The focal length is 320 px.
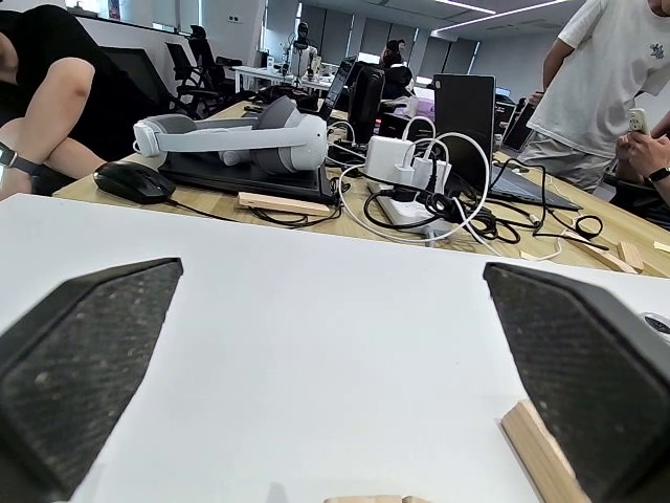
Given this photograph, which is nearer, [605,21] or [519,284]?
[519,284]

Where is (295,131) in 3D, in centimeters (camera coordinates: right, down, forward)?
(-5.8, -19.7, 48.3)

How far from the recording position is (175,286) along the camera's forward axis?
0.092 metres

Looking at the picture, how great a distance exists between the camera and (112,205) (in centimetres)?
39.3

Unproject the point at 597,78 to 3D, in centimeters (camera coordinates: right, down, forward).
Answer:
(100.9, -69.9, 120.1)

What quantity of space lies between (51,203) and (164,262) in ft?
1.346

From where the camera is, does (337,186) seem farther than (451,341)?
Yes

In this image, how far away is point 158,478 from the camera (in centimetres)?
15.9

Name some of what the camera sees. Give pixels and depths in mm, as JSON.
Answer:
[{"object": "wooden desk", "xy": [358, 218], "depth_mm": 505}]

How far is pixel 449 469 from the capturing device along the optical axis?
0.614 ft

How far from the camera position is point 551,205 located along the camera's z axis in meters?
0.754

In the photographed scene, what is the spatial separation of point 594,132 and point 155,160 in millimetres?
1559

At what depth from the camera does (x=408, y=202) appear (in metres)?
0.526

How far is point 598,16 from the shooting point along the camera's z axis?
1147 millimetres

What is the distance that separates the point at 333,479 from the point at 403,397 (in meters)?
0.075

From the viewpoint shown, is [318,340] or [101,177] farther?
[101,177]

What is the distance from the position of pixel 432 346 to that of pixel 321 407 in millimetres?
118

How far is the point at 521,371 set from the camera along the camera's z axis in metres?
0.078
